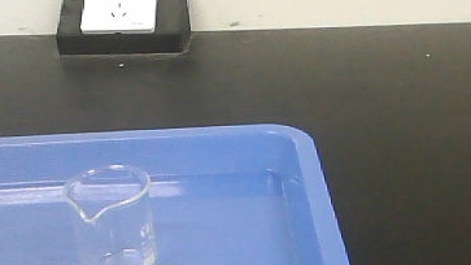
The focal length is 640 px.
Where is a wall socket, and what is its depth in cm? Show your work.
Pixel: (121, 1)
Edges: (83, 4), (156, 4)
Size in the image = 156 − 83 = 73 px
Actual size ≈ 8.4 cm
Depth = focal length × actual size ÷ size in the image = 640 × 8.4 ÷ 73 = 73.6 cm
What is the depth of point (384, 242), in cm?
42.1
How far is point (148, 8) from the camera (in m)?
0.75
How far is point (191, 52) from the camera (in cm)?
73.5
